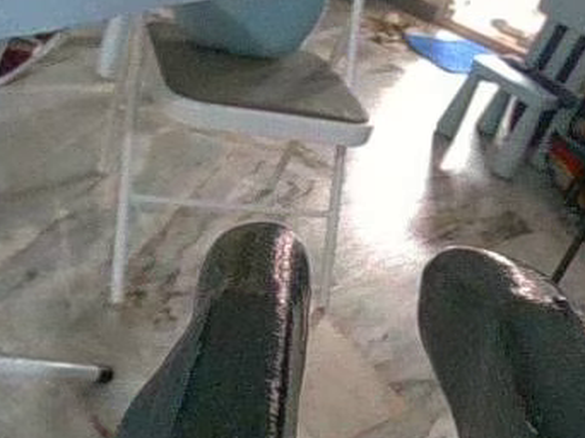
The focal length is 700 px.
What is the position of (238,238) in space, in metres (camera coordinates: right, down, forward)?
(-0.007, 0.003, 0.096)

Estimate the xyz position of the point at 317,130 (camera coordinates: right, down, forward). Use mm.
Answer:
(42, -149, 1180)

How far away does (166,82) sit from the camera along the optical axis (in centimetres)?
111.1

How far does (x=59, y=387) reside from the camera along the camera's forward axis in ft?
3.530

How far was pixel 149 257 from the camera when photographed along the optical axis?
4.553ft

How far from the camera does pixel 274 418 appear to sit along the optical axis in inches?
2.42

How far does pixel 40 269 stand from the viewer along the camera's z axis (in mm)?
1275

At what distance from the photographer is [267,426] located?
6.1 centimetres

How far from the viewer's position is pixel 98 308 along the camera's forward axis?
123.6cm

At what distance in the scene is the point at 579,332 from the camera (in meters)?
0.074

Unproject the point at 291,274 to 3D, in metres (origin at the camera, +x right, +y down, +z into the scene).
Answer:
(0.000, 0.007, 0.086)

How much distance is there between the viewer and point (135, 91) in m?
1.230
